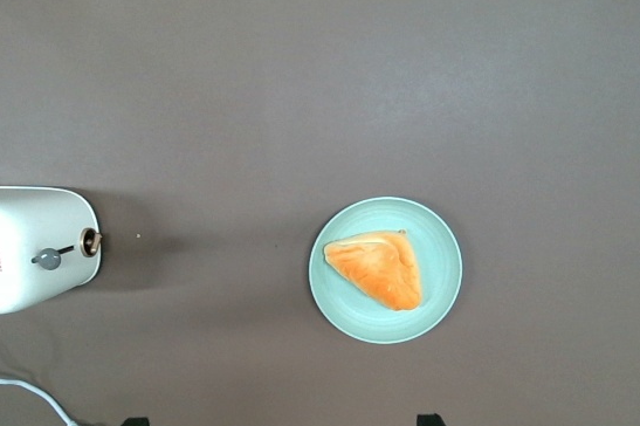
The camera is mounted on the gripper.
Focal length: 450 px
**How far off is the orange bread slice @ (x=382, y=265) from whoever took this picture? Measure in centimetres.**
56.7

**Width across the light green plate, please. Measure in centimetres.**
20.0

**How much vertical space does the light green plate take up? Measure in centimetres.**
1.6

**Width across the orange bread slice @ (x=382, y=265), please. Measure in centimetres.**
9.6

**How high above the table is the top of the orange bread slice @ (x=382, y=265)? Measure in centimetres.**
4.5

